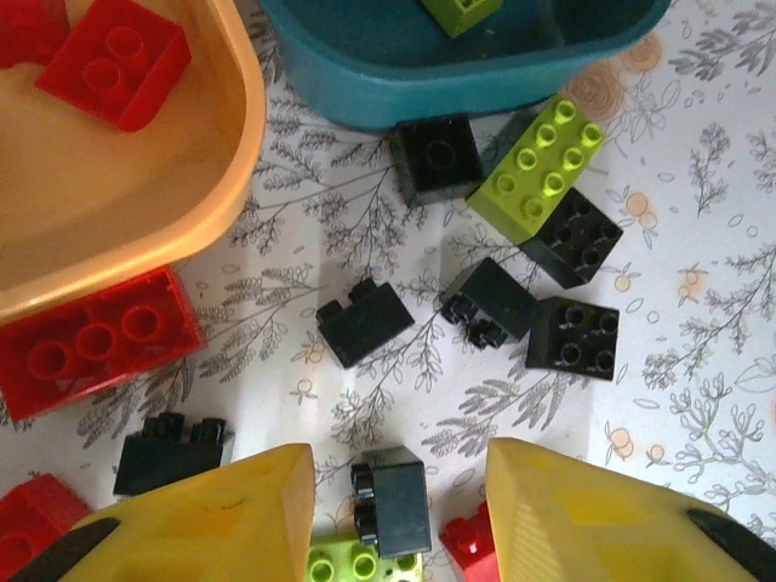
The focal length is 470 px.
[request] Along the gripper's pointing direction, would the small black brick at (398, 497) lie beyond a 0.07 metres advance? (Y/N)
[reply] N
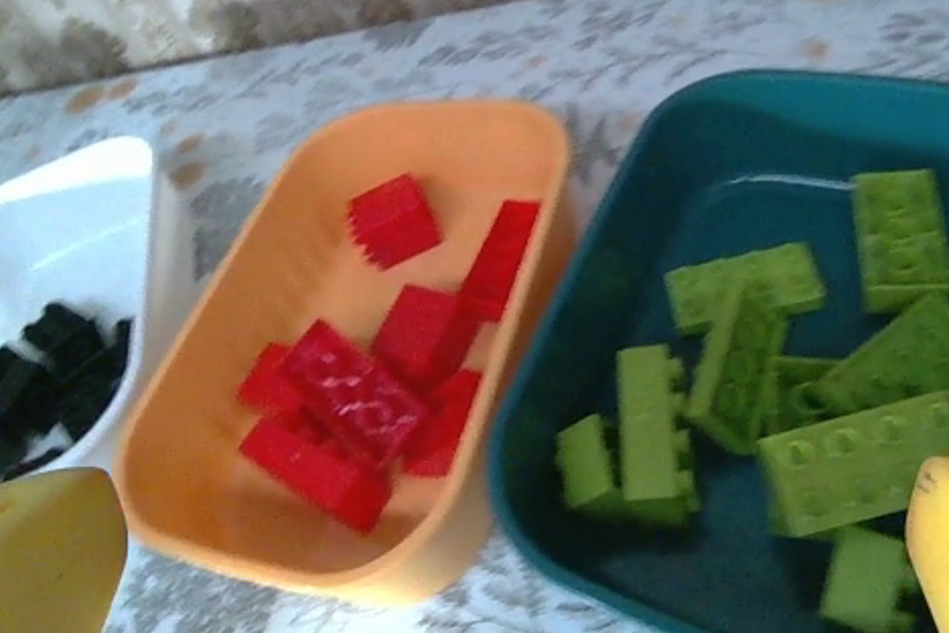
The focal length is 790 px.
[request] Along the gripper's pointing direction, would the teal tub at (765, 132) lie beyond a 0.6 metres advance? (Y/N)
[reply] N
